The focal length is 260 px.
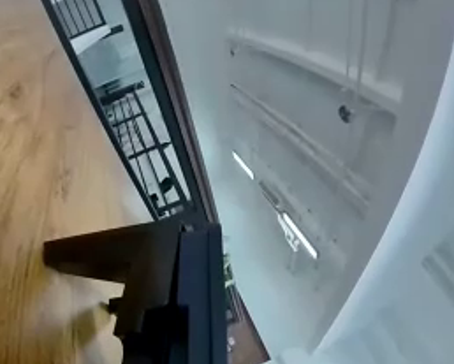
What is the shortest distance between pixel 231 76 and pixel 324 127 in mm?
3462

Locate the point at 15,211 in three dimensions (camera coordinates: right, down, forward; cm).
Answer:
(-12.6, 1.3, 13.0)

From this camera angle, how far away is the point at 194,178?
91.6 cm

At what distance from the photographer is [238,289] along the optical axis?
5146mm

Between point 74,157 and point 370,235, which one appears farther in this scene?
point 370,235

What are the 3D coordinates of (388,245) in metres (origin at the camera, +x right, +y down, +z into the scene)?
(1.340, 0.470, 2.012)

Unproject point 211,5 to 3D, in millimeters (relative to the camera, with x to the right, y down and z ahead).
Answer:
(-247, -3876, 5543)

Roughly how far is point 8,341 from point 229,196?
6.766 m

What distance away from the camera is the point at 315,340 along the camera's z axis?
3.755 m

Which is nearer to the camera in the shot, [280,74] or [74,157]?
[74,157]

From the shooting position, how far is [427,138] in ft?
4.205

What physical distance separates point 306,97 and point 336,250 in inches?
106.46

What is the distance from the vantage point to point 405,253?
241.8 centimetres

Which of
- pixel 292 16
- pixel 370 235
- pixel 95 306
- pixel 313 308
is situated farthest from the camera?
pixel 313 308

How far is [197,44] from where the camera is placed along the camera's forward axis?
19.902 feet

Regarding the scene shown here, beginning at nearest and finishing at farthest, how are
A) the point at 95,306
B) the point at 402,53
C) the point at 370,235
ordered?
the point at 95,306
the point at 370,235
the point at 402,53

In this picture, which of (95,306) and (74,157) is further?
(74,157)

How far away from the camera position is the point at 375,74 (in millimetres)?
3088

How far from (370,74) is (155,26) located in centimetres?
335.9

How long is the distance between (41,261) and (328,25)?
14.282 ft

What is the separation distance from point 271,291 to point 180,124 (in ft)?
16.656

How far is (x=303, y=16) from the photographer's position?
393.2 centimetres

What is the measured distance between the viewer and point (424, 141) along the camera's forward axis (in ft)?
4.246
